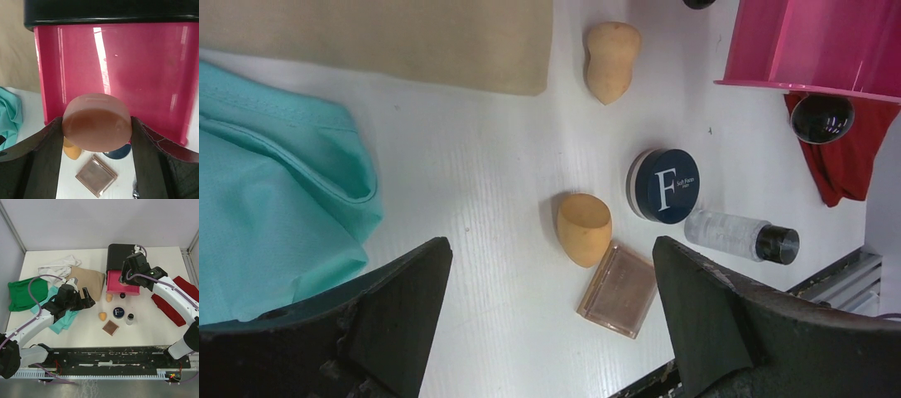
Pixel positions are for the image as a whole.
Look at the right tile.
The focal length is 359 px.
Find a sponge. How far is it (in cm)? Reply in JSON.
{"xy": [584, 228], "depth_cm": 24.4}
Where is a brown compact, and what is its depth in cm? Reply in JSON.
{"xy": [619, 288], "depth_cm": 30.3}
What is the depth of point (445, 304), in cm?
23.7
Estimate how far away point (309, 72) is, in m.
0.185
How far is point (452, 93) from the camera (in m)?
0.224
